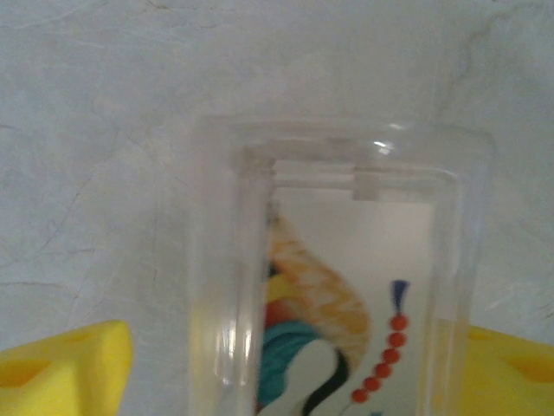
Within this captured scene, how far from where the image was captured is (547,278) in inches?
4.74

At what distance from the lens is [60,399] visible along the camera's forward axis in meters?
0.063

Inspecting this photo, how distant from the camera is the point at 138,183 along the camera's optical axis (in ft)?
0.363

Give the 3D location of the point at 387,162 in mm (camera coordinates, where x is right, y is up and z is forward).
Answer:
(38, 15, 112)

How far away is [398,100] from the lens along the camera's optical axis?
108mm

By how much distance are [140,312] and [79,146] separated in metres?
0.059

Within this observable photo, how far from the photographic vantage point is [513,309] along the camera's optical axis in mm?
122

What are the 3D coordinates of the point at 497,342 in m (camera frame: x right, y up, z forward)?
(0.050, -0.029, 0.074)

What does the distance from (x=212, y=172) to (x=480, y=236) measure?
0.094m

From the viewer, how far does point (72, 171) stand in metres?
0.109

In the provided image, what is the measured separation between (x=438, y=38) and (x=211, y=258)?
102mm

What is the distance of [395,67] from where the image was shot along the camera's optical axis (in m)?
0.107

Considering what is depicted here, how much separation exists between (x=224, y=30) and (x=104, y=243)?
0.079m

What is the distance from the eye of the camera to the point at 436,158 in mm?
112

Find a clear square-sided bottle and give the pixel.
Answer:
[346, 259]
